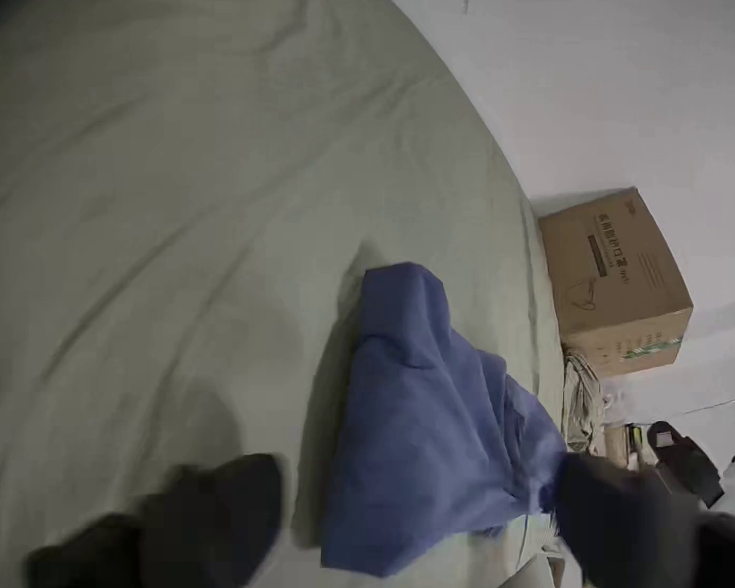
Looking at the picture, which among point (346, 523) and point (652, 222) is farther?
point (652, 222)

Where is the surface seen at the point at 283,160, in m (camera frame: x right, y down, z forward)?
(-0.057, -0.088, 0.184)

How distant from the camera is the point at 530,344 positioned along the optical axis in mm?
493

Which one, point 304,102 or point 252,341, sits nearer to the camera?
point 252,341

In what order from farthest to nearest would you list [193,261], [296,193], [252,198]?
[296,193] > [252,198] > [193,261]

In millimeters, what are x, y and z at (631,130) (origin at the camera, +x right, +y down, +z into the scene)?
(909, -641, 700)

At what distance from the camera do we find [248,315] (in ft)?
0.464

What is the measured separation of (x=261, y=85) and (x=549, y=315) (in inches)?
33.32

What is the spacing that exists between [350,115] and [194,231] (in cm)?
19.6

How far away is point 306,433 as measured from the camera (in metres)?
0.142

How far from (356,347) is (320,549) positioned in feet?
0.390

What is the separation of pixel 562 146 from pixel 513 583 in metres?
1.271

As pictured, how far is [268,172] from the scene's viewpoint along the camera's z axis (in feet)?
0.569

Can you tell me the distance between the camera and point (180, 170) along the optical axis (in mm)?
131

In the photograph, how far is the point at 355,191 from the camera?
0.759 feet

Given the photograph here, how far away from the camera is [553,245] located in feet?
3.460

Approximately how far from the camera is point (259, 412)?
0.422 feet

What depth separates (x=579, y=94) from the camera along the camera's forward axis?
68.8cm

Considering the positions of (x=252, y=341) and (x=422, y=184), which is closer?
(x=252, y=341)

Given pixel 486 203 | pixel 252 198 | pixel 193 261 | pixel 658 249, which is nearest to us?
pixel 193 261

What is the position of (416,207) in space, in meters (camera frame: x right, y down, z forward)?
(0.048, -0.089, 0.298)

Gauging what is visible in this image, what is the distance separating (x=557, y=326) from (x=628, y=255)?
0.400 metres

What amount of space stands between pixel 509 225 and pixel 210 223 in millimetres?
643
